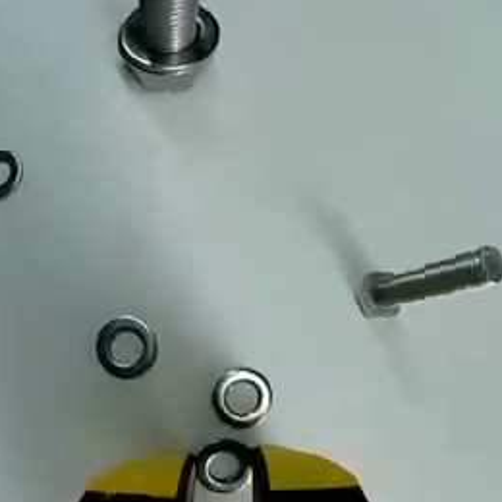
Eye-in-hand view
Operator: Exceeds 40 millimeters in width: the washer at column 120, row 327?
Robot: No
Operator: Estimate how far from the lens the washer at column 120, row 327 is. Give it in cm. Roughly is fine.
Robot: 13
